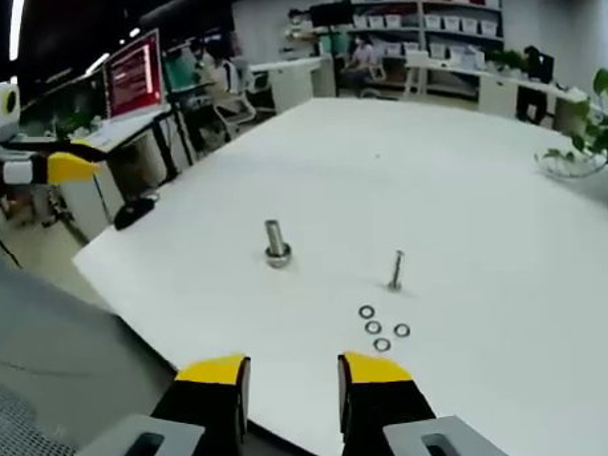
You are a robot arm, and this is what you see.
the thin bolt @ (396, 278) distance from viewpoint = 32.1cm
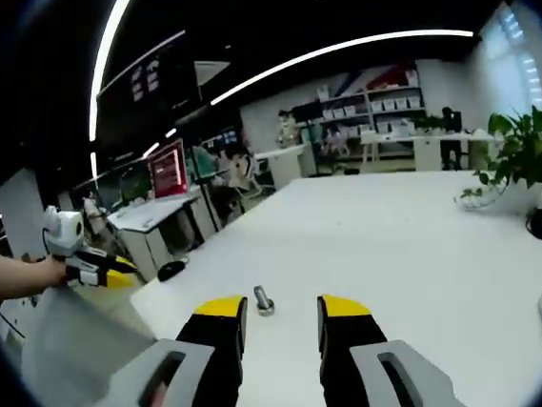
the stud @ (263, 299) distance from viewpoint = 35.6cm
